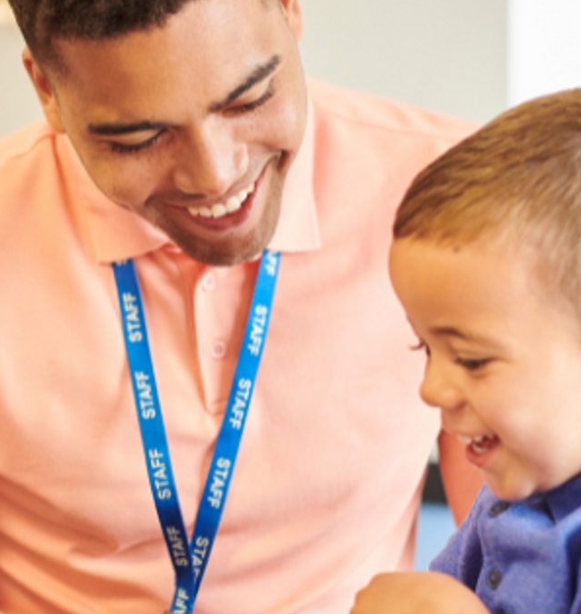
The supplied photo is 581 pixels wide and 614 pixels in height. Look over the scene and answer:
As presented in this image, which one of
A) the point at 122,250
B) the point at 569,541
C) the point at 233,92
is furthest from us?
the point at 122,250

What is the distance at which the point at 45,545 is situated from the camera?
3.82 feet

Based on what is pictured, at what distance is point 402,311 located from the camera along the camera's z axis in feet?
3.93

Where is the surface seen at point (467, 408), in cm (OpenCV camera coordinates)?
(12, 7, 76)

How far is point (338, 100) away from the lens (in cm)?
131

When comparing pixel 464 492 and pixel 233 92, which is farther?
pixel 464 492

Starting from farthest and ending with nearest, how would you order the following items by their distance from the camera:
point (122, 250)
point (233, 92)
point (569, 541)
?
1. point (122, 250)
2. point (233, 92)
3. point (569, 541)

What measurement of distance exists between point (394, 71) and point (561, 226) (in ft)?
9.27

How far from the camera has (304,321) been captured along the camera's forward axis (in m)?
1.16

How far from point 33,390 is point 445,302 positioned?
0.51m

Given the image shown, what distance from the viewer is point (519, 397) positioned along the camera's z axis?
737 mm

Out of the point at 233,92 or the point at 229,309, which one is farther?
the point at 229,309

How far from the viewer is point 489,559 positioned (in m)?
0.85

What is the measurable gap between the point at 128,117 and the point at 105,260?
23 centimetres

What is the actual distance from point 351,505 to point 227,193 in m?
0.38

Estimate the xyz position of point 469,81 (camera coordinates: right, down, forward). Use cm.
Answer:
(54, -68, 339)

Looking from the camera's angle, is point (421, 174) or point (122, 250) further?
point (122, 250)

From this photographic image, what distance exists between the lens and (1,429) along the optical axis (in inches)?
44.0

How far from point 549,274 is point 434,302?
0.08 metres

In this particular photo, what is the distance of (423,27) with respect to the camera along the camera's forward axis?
3.43m

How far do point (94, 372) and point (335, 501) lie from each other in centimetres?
28

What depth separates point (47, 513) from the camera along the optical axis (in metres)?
1.15

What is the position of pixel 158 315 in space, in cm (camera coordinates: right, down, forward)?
(-13, 1, 113)
